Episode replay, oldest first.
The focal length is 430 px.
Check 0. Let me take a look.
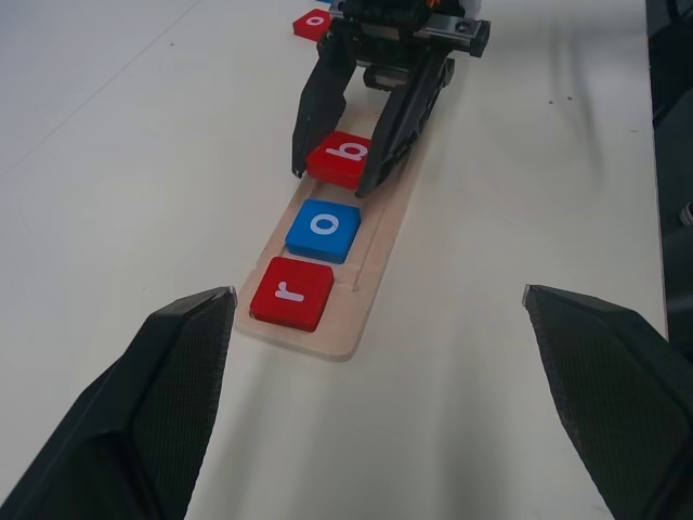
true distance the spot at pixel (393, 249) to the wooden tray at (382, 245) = 6 mm
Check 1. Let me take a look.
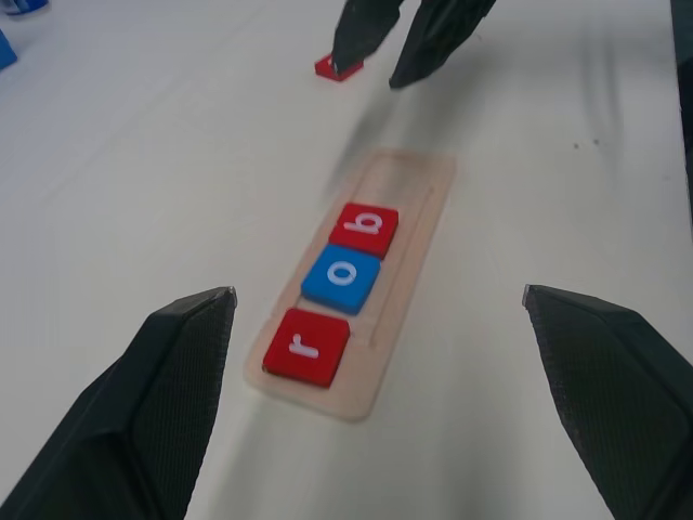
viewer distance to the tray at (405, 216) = 243 mm
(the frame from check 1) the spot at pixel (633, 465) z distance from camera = 66 mm
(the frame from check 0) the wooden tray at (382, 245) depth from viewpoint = 221 mm
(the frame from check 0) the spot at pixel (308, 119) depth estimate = 227 mm
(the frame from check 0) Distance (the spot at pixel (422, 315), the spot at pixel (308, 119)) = 120 mm
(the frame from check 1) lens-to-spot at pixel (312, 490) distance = 165 mm
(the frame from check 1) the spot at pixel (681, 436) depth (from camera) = 59 mm
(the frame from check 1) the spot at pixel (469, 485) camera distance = 161 mm
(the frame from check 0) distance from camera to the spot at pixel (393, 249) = 220 mm
